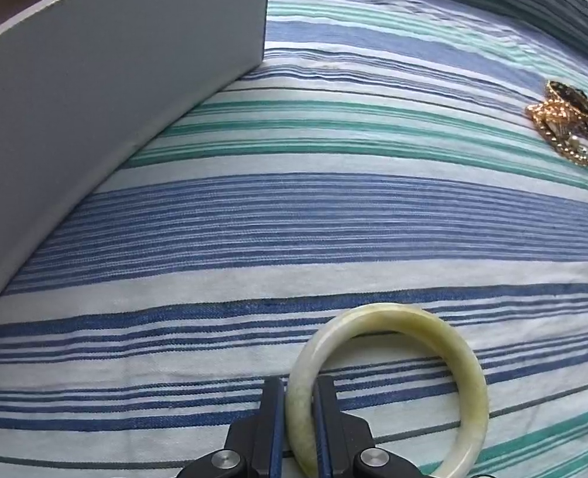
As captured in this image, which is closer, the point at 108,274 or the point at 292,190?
the point at 108,274

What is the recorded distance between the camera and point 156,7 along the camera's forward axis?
0.134m

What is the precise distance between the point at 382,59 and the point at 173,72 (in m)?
0.173

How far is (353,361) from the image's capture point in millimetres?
130

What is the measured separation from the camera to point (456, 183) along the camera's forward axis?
193mm

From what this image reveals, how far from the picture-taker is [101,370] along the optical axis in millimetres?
117

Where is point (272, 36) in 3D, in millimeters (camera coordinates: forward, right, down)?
(269, -18, -171)

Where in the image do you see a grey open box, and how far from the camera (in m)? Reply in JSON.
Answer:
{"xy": [35, 132], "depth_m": 0.115}

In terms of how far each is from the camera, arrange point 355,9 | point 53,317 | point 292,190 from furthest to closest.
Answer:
point 355,9 → point 292,190 → point 53,317

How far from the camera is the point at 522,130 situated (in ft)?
0.797

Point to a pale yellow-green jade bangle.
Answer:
(451, 348)

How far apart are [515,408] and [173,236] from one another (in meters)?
0.169

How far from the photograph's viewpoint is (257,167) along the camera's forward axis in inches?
7.11

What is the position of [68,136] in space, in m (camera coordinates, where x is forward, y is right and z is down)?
(0.133, -0.098, -0.049)

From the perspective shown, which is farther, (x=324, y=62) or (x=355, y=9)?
(x=355, y=9)

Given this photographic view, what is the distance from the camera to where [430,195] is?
0.603 feet

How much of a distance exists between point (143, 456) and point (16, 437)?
5.9 cm

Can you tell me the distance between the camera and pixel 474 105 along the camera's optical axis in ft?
0.812

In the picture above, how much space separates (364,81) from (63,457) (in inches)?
10.94
